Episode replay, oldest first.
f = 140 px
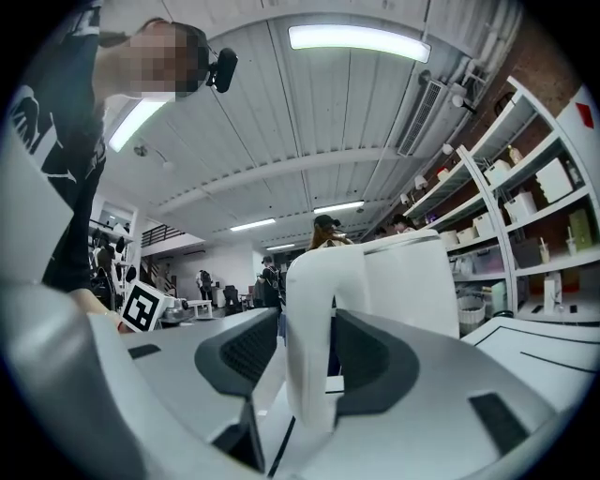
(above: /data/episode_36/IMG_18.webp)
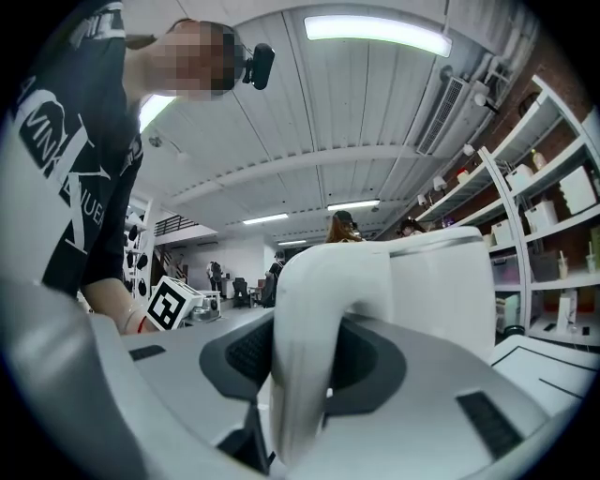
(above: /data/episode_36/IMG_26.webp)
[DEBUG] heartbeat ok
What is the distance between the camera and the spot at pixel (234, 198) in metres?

3.06 m

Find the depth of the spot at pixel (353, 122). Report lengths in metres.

1.52 m

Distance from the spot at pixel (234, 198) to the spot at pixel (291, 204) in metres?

1.44 m

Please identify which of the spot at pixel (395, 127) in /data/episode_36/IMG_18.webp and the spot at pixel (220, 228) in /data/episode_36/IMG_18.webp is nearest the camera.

the spot at pixel (395, 127) in /data/episode_36/IMG_18.webp

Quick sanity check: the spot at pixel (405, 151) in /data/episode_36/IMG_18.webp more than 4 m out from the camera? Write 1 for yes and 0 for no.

0

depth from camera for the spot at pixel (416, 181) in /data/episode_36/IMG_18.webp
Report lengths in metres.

1.81 m

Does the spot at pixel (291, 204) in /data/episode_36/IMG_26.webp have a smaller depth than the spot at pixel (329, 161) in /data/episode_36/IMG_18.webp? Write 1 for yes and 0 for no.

0

